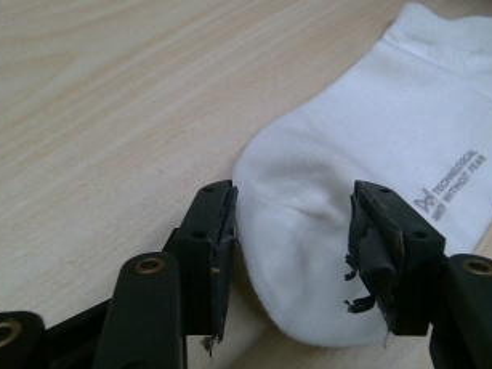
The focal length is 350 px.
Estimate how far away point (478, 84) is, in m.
0.16
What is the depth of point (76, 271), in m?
0.10
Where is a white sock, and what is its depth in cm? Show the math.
Position in the image: (433, 124)
Edge pixels: (322, 92), (473, 249)
Apparent span = sqrt((473 - 322)**2 + (249 - 92)**2) = 218 px
Physical span ~ 8.2 cm
Depth = focal length * physical span / apparent span = 350 * 8.2 / 218 = 13.2 cm
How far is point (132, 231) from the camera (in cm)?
11.2
